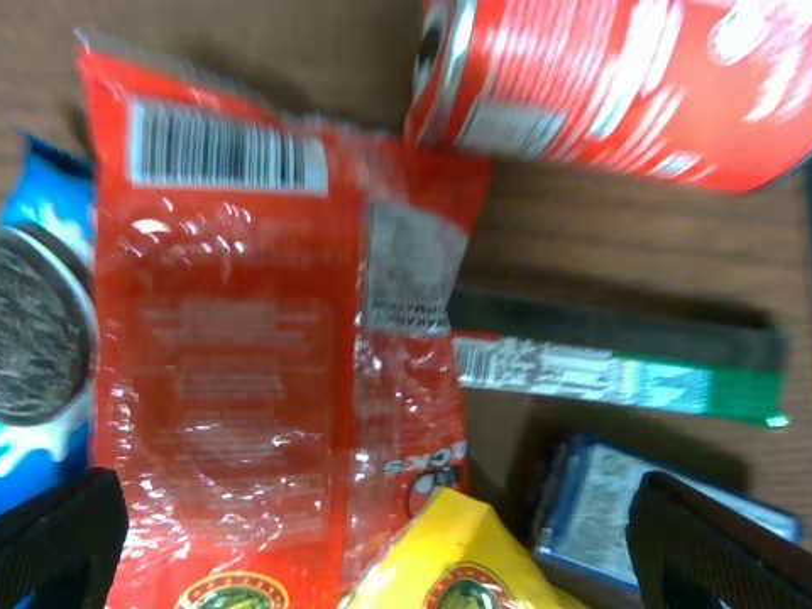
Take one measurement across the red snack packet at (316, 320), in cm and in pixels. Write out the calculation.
Physical size ≈ 8.1 cm
Opposite edges: (100, 320), (445, 320)
Apparent size = 445 - 100 = 345 px
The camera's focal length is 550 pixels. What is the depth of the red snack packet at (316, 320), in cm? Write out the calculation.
Distance from the camera = focal length * physical size / apparent size = 550 * 8.1 / 345 = 12.9 cm
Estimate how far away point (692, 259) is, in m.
0.19
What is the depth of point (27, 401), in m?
0.13
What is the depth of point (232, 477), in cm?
13.1
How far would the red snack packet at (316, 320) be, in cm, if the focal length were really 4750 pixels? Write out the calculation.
Distance from the camera = focal length * physical size / apparent size = 4750 * 8.1 / 345 = 111.5 cm
